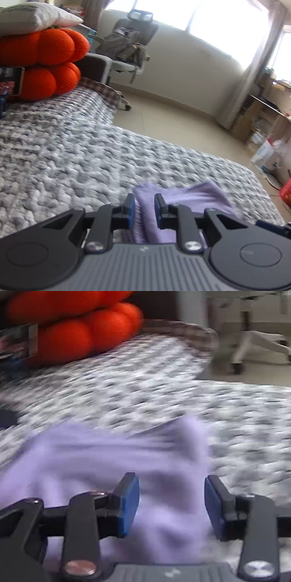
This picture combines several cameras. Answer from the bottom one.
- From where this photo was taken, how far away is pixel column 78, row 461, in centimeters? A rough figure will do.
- 26 centimeters
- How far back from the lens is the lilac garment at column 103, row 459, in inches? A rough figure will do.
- 10 inches
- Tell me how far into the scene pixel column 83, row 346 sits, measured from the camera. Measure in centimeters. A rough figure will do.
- 69 centimeters
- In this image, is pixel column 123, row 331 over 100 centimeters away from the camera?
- No
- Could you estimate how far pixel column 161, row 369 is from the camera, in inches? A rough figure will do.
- 27 inches
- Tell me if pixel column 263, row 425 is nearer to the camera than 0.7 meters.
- Yes
